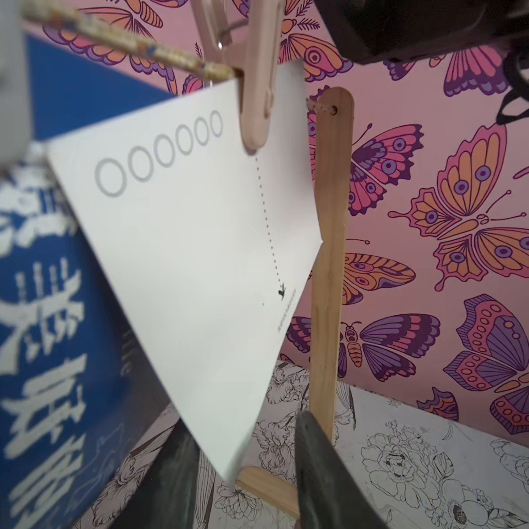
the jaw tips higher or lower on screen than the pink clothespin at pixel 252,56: lower
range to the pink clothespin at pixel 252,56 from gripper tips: 0.11 meters
